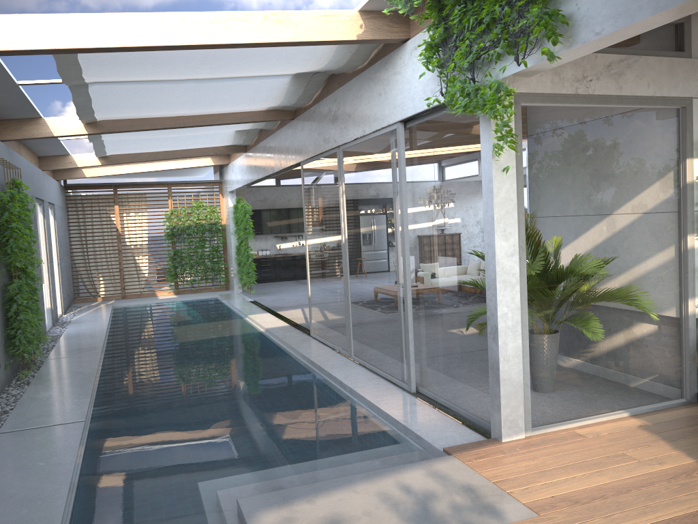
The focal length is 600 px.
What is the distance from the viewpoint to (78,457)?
195 inches

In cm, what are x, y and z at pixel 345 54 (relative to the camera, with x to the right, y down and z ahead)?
(-3, -220, 642)

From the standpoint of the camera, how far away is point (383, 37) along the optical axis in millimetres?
5542

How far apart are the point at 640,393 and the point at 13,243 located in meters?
6.90

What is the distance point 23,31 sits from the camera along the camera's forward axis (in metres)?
4.55

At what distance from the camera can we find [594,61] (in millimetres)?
4776

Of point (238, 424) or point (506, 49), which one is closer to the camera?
point (506, 49)

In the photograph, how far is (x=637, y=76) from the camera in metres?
4.93

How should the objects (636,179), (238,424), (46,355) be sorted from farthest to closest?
(46,355) > (238,424) > (636,179)

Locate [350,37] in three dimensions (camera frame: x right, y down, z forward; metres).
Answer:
(0.01, -2.02, 5.43)

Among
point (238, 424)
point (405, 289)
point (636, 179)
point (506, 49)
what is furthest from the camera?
point (405, 289)

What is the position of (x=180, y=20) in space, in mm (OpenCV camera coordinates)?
(-1377, -1972, 4933)

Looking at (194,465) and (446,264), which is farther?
(446,264)

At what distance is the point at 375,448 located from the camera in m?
4.89

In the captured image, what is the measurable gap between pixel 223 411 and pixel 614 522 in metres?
3.88

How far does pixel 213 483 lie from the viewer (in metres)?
4.38

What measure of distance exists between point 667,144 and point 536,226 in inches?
58.9

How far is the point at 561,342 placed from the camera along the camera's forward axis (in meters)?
4.86

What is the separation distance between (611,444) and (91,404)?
17.0 feet

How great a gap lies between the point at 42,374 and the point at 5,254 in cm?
161

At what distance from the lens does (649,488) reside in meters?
3.76

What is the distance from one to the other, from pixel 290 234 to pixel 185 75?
1343cm

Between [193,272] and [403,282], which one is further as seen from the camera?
[193,272]
